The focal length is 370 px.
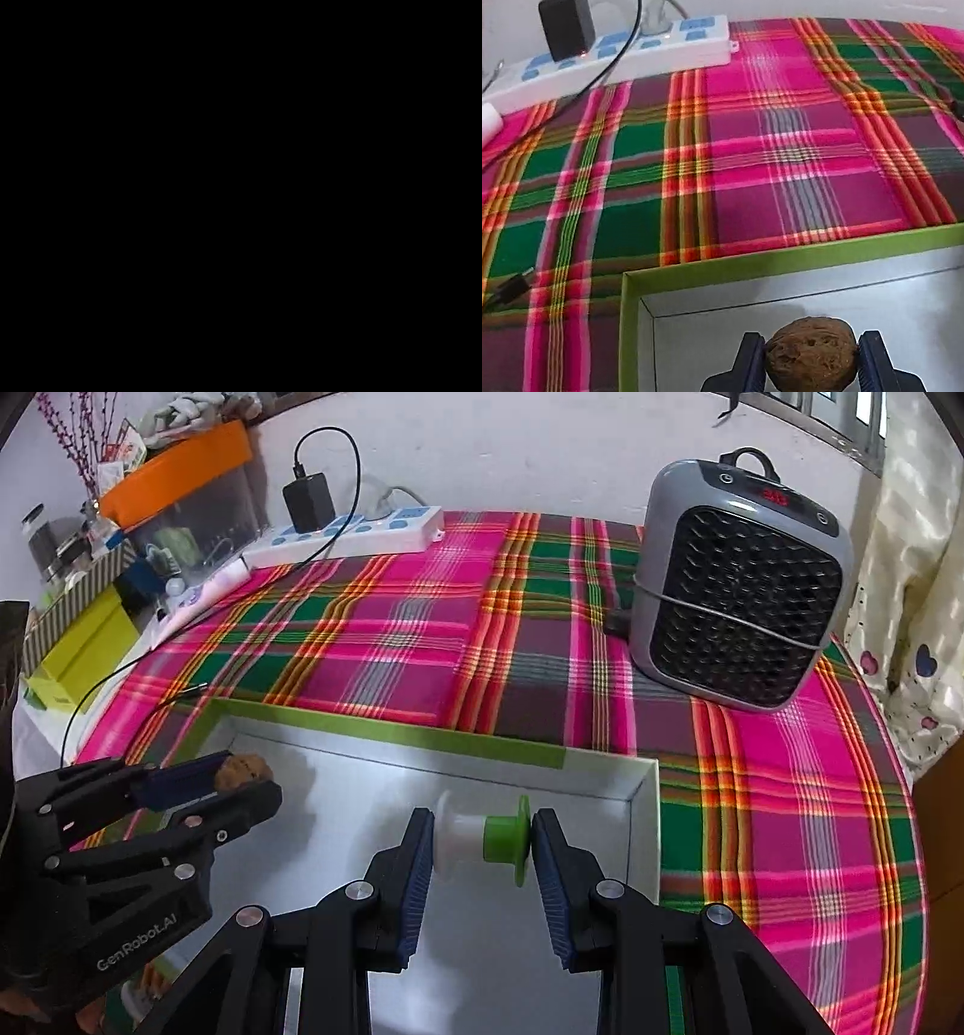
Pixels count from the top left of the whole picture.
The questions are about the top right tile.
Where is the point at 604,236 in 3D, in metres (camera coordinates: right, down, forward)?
(-0.064, 0.020, 0.193)

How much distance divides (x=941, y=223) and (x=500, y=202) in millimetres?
279

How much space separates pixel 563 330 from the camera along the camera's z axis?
6.18 inches

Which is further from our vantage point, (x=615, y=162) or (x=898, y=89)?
(x=898, y=89)

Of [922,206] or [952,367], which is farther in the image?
[922,206]

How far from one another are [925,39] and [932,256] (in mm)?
335

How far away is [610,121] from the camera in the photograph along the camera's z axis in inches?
10.74

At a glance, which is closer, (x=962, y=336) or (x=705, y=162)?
(x=962, y=336)

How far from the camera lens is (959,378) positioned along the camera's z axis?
0.377 feet

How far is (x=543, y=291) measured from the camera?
6.85 inches

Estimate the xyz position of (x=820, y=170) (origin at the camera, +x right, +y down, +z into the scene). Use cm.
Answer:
(5.5, -1.5, 20.9)

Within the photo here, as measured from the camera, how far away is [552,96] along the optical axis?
1.038 feet

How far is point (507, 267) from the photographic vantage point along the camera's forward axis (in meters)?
0.188

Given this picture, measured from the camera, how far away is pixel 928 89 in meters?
0.274

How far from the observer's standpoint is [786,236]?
17.9 cm

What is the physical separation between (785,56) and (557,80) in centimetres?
20.8

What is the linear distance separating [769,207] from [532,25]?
1.444 ft
